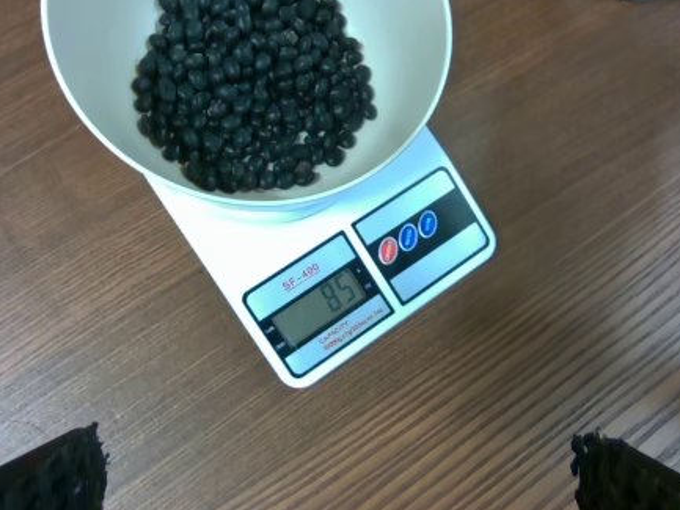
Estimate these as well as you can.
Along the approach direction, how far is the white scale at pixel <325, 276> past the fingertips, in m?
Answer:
Approx. 0.184 m.
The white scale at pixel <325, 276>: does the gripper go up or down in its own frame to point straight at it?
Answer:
It's down.
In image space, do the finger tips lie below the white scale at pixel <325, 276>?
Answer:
Yes.
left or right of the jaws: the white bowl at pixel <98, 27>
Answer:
Left for the white bowl at pixel <98, 27>.
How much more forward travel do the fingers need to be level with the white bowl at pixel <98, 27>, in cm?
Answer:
18.6 cm in the pointing direction.
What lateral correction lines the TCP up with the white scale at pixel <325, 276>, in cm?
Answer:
1.5 cm left, more or less.
